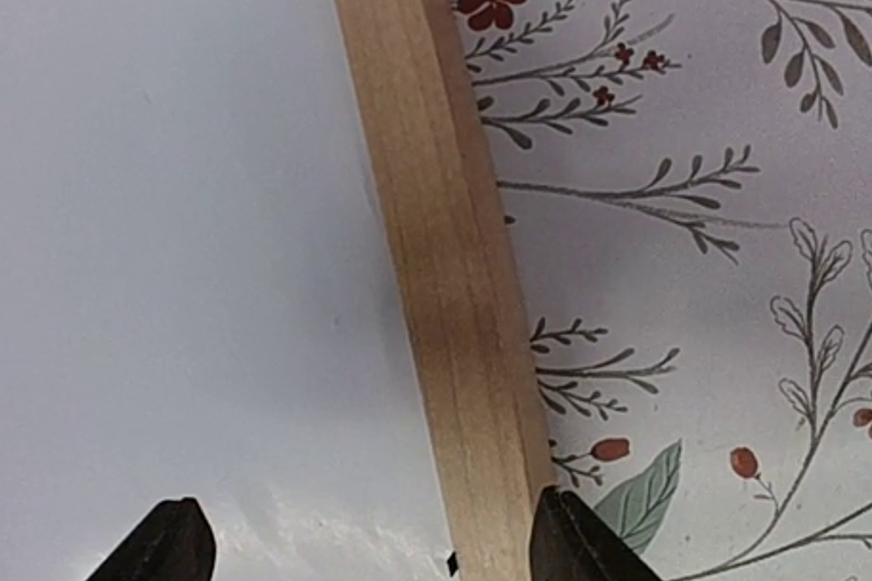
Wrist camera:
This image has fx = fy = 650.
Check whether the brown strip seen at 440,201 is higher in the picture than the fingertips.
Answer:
yes
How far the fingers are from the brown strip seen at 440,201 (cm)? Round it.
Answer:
roughly 6 cm
